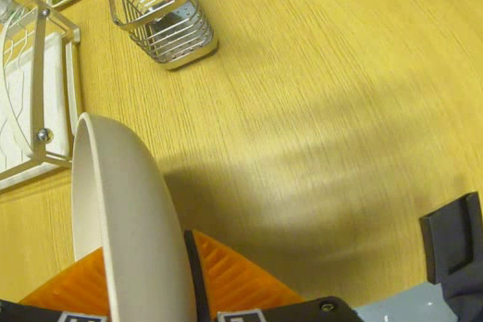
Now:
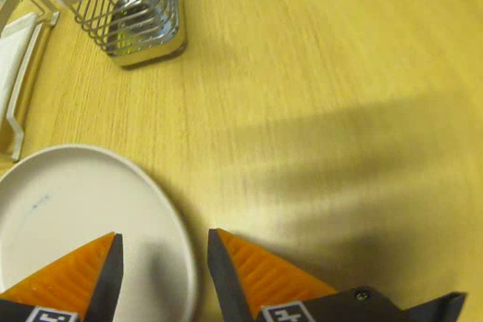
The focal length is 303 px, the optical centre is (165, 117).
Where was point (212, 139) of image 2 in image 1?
[265, 114]
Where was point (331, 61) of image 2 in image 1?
[335, 41]
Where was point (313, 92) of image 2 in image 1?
[328, 67]
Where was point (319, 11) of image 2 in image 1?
[315, 1]
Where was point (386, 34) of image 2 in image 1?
[371, 13]
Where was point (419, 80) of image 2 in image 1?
[402, 46]
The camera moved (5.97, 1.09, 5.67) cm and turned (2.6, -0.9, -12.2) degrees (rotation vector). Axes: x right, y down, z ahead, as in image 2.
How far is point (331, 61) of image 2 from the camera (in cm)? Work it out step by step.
Match in image 1: (335, 41)
Lens distortion: too large to triangulate
Estimated depth ≈ 19.4 cm
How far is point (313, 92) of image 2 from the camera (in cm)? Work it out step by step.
Match in image 1: (328, 67)
Lens distortion: too large to triangulate
Estimated depth ≈ 18.9 cm
